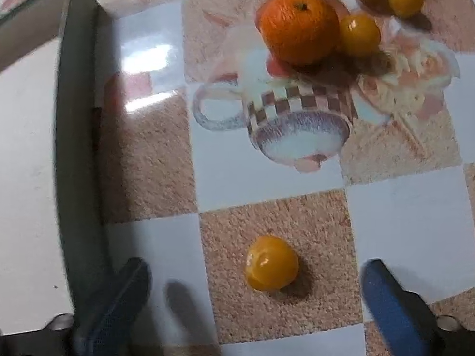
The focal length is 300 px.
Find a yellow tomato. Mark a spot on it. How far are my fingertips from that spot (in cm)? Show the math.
Where the fingertips would meet: pixel (253, 257), depth ≈ 13.1 cm
Yellow tomato: pixel (270, 263), depth ≈ 10.8 cm
Forward = object depth - fingertip depth = 10.8 - 13.1 = -2.3 cm
Right of the fingertips ≈ 0.7 cm
Down from the fingertips ≈ -0.4 cm
Straight-line distance = sqrt(forward^2 + right^2 + down^2) = sqrt((-2.3)^2 + 0.7^2 + (-0.4)^2) = 2.4 cm
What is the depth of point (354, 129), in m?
0.13
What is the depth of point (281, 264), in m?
0.11
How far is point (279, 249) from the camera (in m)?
0.11
